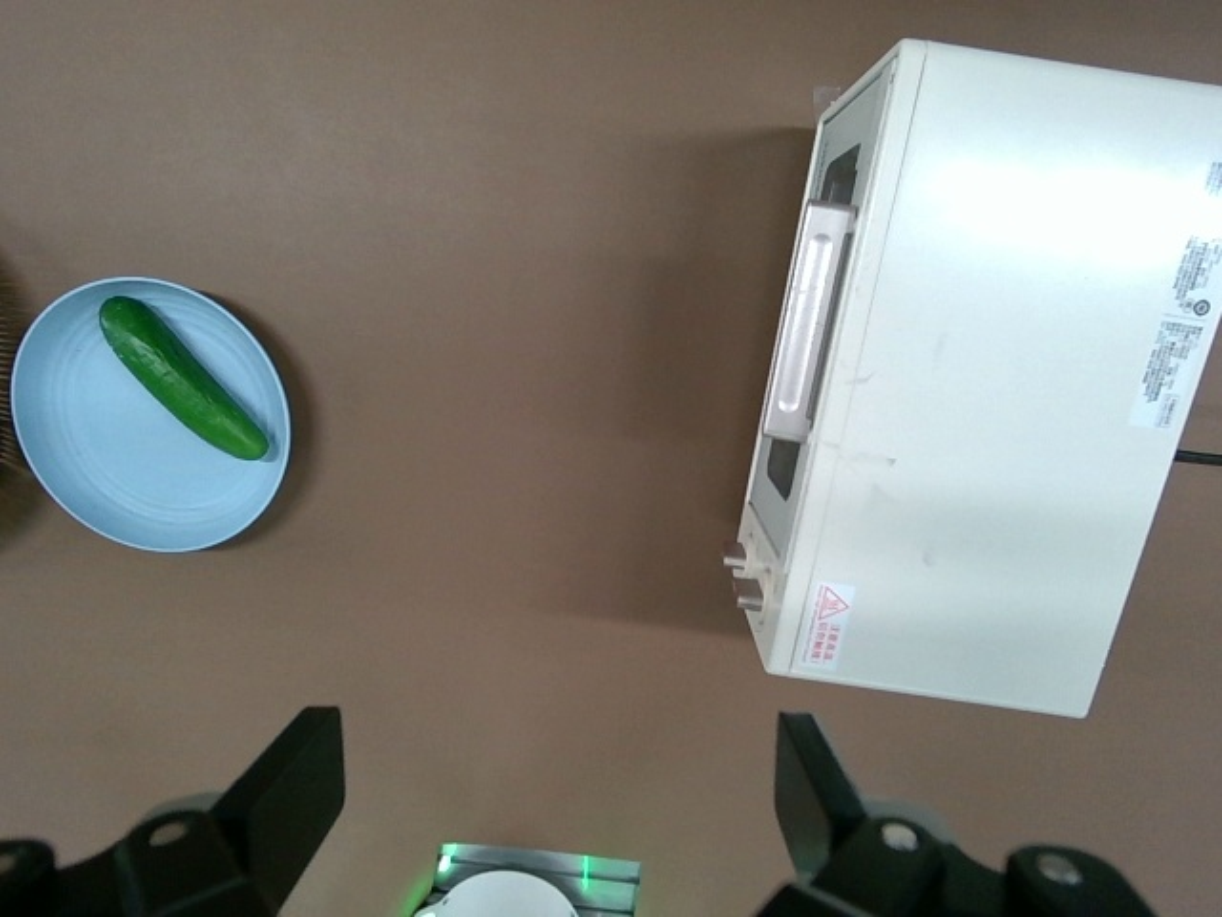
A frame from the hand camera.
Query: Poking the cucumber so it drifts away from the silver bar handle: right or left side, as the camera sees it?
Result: Right.
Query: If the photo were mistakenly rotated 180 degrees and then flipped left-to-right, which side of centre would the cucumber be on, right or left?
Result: Left.
